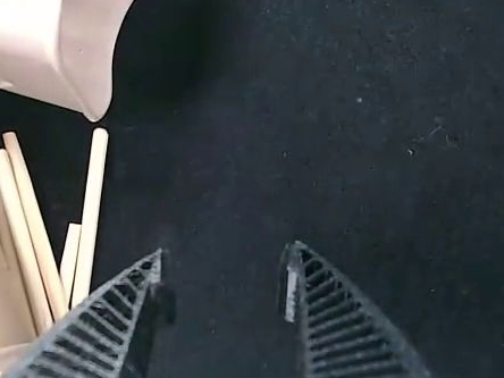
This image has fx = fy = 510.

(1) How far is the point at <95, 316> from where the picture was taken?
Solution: Maybe 10.4cm.
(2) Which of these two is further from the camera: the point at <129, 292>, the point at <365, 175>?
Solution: Looks like the point at <365, 175>.
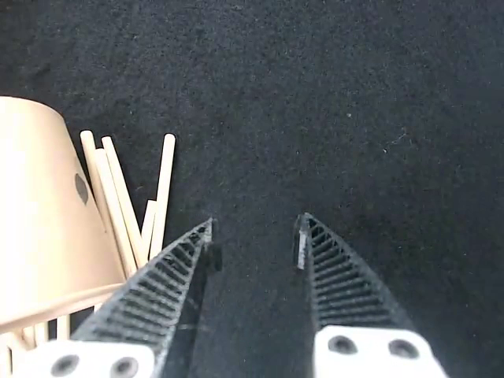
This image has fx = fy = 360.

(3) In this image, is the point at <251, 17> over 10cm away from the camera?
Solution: yes
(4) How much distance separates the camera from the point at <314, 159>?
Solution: Approximately 19.6cm.
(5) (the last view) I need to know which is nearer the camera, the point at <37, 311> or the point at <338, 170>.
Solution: The point at <37, 311> is nearer the lens.
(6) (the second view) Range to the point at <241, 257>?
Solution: Roughly 19.0cm.
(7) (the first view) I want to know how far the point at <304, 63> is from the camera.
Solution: I'd say 20.3cm.
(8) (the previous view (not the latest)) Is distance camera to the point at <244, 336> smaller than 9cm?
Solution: no
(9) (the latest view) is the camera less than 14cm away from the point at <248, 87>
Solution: no
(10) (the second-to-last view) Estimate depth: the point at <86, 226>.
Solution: Roughly 18.5cm from the viewpoint.
